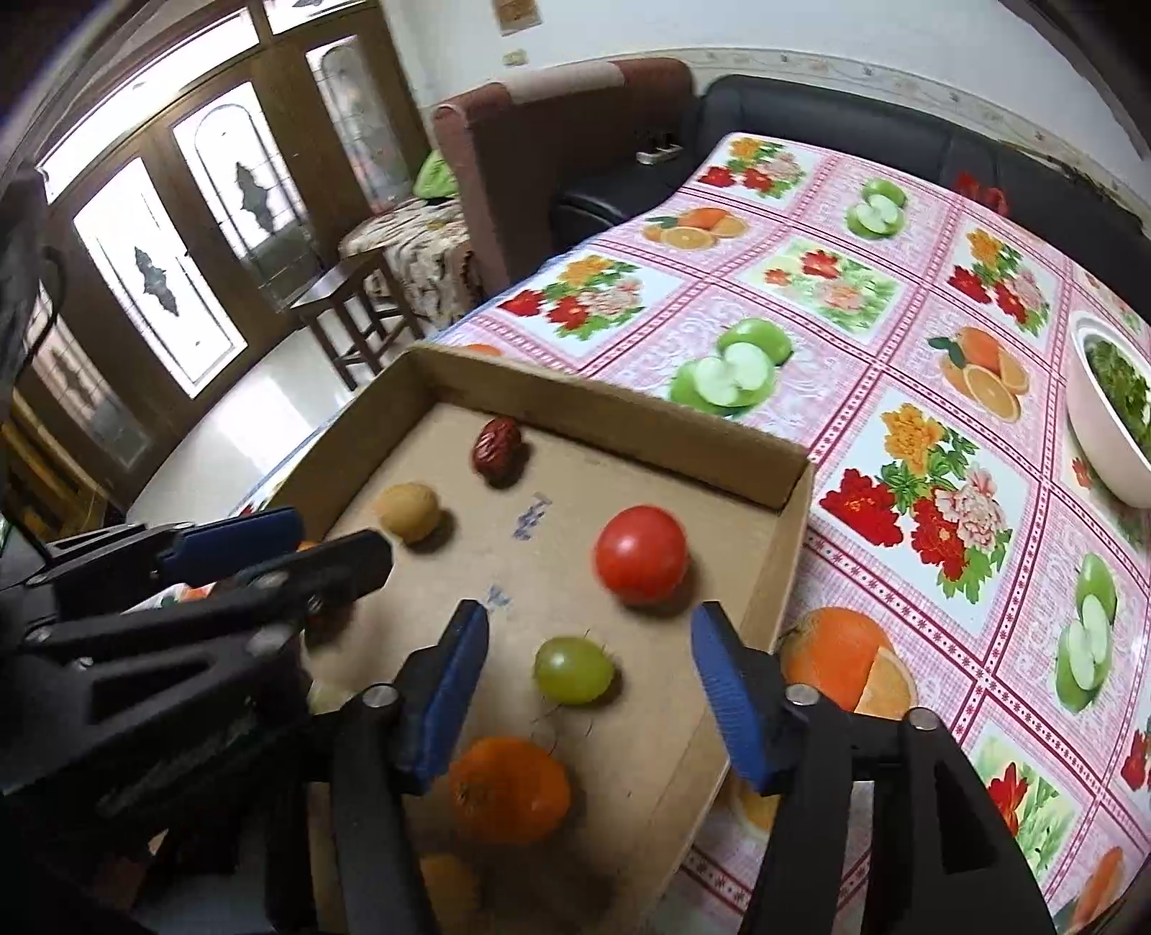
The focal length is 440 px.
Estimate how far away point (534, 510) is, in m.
0.188
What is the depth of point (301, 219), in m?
1.957
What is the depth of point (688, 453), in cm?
16.9
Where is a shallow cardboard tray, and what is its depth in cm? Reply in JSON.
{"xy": [645, 761], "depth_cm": 12.7}
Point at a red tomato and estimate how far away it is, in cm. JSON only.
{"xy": [641, 550], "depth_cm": 13.8}
